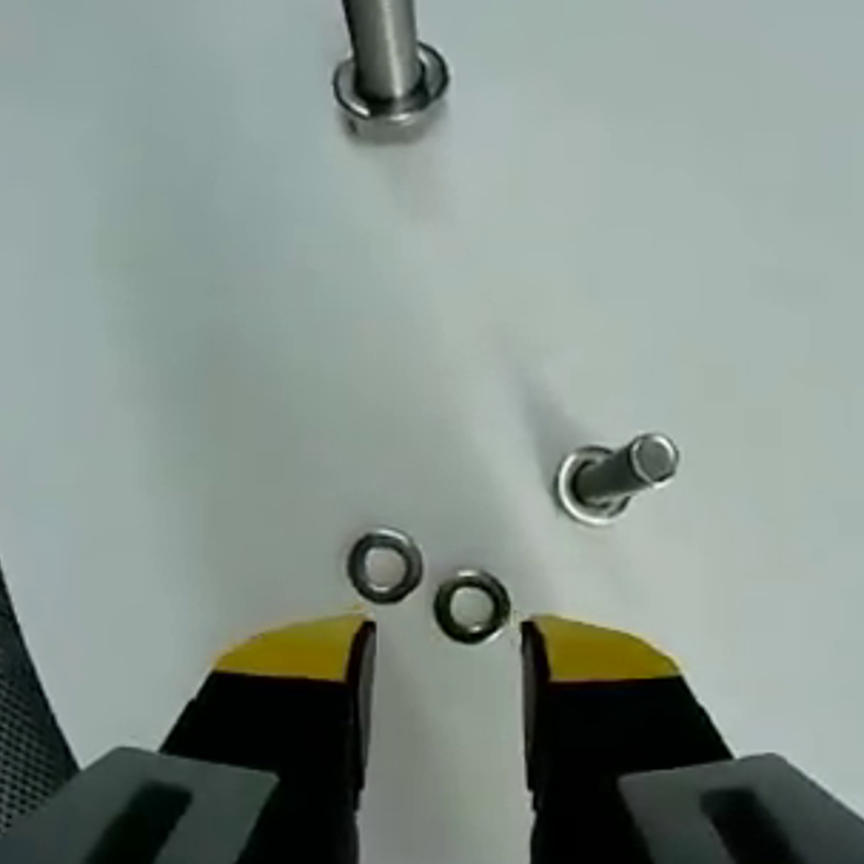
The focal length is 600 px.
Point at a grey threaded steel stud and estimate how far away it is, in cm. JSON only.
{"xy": [392, 81], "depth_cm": 16.9}
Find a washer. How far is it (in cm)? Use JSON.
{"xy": [380, 537], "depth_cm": 15.6}
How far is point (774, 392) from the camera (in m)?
0.16
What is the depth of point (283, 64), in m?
0.21
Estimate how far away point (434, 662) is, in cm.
14.7
